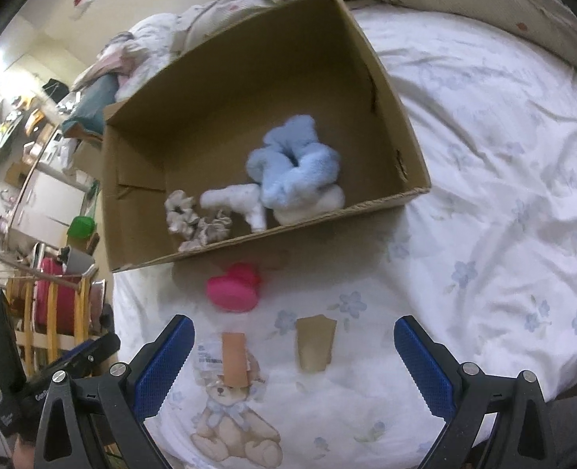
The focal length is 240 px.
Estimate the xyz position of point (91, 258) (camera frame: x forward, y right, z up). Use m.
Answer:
(1.411, -1.530, -0.156)

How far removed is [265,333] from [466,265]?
0.605ft

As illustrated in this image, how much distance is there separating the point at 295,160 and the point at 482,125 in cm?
20.8

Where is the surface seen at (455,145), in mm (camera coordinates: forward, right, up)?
(194, 169, 95)

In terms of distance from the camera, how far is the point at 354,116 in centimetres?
21.5

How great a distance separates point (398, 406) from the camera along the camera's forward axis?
0.137 metres

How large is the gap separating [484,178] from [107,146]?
0.399 m

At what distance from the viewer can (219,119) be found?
0.887 feet

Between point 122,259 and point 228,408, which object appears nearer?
point 228,408

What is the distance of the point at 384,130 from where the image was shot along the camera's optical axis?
0.589 feet

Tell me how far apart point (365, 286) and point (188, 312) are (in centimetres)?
19.2

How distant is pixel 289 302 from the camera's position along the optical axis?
210 mm

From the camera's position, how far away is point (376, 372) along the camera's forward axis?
156mm

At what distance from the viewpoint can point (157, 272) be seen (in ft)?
0.949

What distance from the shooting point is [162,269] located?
28.6 cm

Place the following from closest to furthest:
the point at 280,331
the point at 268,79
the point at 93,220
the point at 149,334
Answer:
the point at 280,331
the point at 268,79
the point at 149,334
the point at 93,220

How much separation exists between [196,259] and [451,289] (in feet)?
0.852

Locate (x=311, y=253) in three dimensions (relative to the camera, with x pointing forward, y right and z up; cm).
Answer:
(22.0, 2.1, -1.7)

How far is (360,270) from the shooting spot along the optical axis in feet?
0.640

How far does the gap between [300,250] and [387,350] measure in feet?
0.387

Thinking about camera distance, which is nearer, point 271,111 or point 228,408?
point 228,408

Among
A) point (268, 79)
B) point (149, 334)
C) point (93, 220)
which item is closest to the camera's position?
point (268, 79)

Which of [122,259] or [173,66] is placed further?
[122,259]
